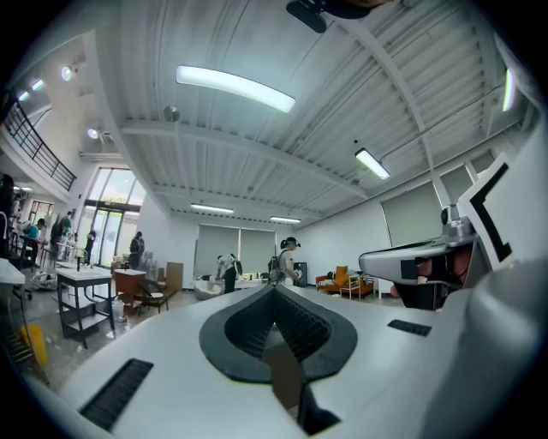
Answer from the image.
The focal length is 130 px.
Query: How much deeper does the point at <207, 285> sit in the image than the point at <200, 153>? Roughly is fine.
Result: 6ft
Query: In this picture, how far from the camera is the point at <378, 291>? Roughly is fine.
Result: 9ft
Query: I want to know how far the point at <353, 113> is from the point at <200, 153>. Roughly is fine.
Result: 8ft
